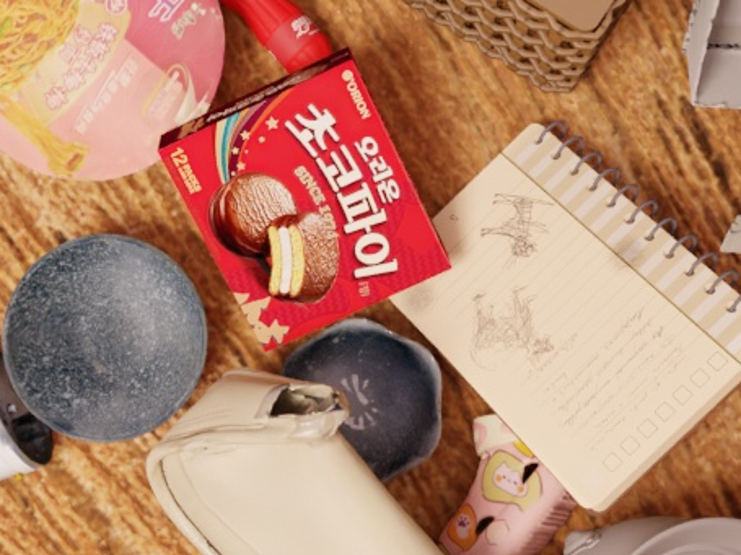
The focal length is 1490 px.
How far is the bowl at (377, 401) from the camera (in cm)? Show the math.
Edges: (322, 330), (432, 452)
Physical span ≈ 10.9 cm
Span in the image = √((432 - 322)² + (452 - 330)²) = 164 px
Depth = focal length · physical span / span in the image = 1490 · 10.9 / 164 = 99.0 cm
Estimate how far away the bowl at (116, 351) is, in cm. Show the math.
Edges: (104, 233), (104, 442)
Physical span ≈ 14.0 cm
Span in the image = 442 - 233 = 209 px
Depth = focal length · physical span / span in the image = 1490 · 14.0 / 209 = 99.8 cm
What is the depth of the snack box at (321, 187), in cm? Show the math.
Edges: (250, 95), (354, 314)
Physical span ≈ 15.5 cm
Span in the image = √((354 - 250)² + (314 - 95)²) = 242 px
Depth = focal length · physical span / span in the image = 1490 · 15.5 / 242 = 95.4 cm
